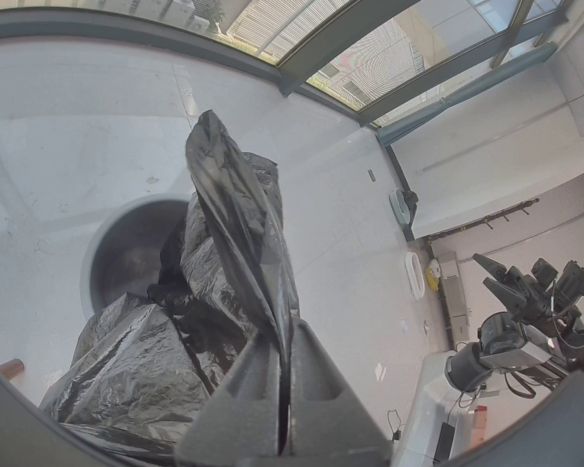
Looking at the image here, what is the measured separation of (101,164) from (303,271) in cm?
70.7

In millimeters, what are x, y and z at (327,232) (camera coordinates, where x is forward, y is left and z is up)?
(991, -164, 2)

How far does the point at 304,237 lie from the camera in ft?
2.798

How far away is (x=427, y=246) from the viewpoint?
120.21 inches

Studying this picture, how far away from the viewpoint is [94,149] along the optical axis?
1.157ft

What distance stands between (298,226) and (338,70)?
116.5 cm

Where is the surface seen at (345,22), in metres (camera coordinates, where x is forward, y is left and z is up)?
(0.682, -0.265, 0.951)

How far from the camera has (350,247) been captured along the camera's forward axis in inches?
44.32

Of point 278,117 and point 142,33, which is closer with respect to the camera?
point 142,33

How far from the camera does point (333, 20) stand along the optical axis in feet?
2.299

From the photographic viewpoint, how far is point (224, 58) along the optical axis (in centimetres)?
71.8

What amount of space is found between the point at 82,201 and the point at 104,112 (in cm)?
26.1

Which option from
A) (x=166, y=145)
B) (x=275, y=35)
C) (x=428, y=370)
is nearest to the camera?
(x=428, y=370)

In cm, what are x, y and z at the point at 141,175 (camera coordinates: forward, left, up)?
(43.8, 37.0, 13.6)

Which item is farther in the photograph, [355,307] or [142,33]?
[355,307]

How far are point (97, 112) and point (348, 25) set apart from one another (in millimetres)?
1050

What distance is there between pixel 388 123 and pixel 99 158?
294.5 cm

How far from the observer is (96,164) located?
0.355m

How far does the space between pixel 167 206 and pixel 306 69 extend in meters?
1.036

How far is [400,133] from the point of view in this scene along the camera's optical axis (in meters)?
2.335

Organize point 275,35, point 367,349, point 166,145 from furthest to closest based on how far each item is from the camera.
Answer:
point 367,349, point 275,35, point 166,145

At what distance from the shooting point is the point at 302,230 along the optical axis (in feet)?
2.829

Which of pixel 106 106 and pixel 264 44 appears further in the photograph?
pixel 264 44
